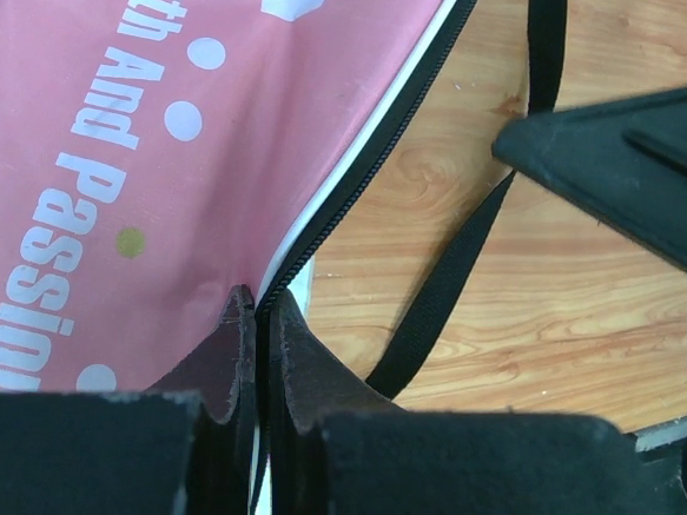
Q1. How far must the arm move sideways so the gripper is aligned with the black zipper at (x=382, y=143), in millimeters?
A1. right by 32 millimeters

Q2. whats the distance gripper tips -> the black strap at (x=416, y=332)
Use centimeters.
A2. 13.4 centimeters

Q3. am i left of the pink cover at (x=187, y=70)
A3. no

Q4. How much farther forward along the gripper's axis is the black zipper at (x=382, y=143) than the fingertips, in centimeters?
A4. 2.4 centimeters

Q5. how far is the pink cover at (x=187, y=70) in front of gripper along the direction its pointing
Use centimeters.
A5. 8.5 centimeters

